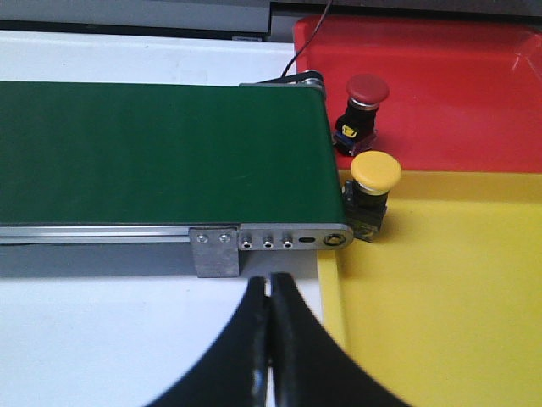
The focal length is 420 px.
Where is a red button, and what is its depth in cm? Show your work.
Location: (366, 88)
Edges: (346, 89), (388, 89)
Size in pixels = 388 - 346 = 42 px
True size ~ 3.7 cm
Depth = focal length * true size / size in pixels = 420 * 3.7 / 42 = 37.0 cm
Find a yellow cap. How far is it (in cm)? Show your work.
Location: (375, 169)
Edges: (360, 154), (392, 186)
Size in pixels = sqrt((392 - 360)**2 + (186 - 154)**2) = 45 px
True size ~ 3.5 cm
Depth = focal length * true size / size in pixels = 420 * 3.5 / 45 = 32.7 cm
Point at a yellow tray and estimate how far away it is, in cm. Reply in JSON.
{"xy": [434, 305], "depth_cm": 32.8}
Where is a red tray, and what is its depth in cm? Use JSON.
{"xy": [461, 110], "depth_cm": 48.3}
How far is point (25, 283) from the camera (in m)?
0.325
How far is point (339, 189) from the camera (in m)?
0.312
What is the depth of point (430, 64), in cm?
53.6
